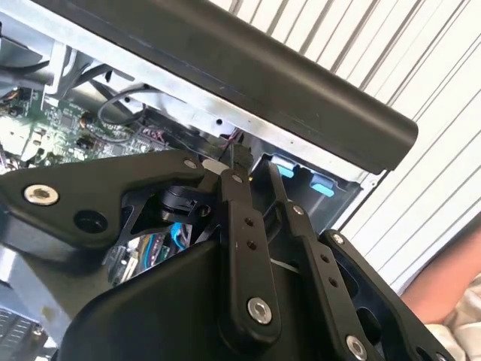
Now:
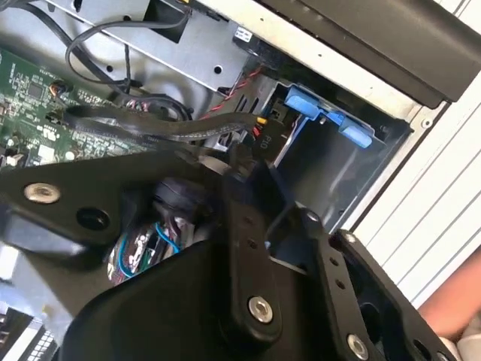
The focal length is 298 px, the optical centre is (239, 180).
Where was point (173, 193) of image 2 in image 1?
moved
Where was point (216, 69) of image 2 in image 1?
[218, 121]
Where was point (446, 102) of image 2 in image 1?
[386, 170]
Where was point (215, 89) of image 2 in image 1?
[217, 136]
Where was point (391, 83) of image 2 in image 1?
[344, 158]
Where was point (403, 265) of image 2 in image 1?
[383, 255]
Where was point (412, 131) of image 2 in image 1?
[363, 189]
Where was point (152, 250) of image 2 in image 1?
[168, 247]
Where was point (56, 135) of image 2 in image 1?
[85, 156]
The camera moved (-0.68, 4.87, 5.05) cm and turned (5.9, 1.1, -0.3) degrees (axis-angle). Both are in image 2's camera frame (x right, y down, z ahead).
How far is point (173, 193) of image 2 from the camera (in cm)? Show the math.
Match in image 1: it moved, so can't triangulate
Estimated depth ~ 10.0 cm
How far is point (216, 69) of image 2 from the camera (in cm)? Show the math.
Match in image 1: (218, 121)
Lens distortion: small
With the camera's turn undone = (218, 121) rotated by (-5.9, -1.1, 0.3) degrees = (213, 152)
Shift in y = 152 - 69 = 83 px
Pixels from centre = 152 - 180 = -28 px
Depth = (focal length * move down - pixels from centre * move ahead) / shift = (298 * 4.87 - (-28) * 5.05) / 83 = (1451.26 - (-141.4)) / 83 = 1592.66 / 83 = 19.2 cm
